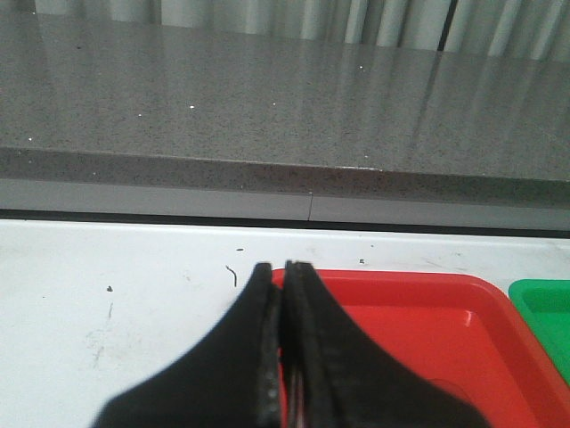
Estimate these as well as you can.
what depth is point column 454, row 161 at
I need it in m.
~0.563 m

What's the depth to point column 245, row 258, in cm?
~50.8 cm

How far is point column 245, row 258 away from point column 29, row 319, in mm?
~219 mm

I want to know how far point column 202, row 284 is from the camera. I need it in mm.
~466 mm

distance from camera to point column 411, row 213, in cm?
~57.4 cm

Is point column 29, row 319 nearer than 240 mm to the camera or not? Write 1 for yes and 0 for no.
0

